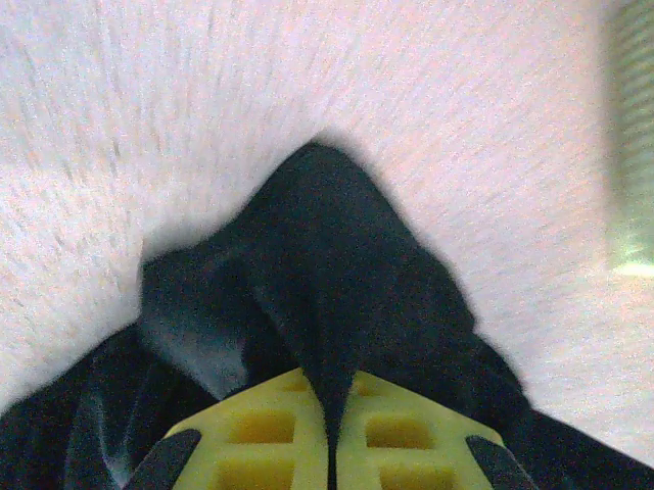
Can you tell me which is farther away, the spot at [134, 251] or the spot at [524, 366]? The spot at [524, 366]
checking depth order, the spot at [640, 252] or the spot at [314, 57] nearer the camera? The spot at [314, 57]
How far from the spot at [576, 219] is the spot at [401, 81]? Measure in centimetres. 21.2 centimetres
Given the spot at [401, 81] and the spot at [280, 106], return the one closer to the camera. The spot at [280, 106]
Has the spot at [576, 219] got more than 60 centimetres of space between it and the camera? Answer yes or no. No
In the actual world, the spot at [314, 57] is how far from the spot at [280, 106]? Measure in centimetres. 4.6 centimetres
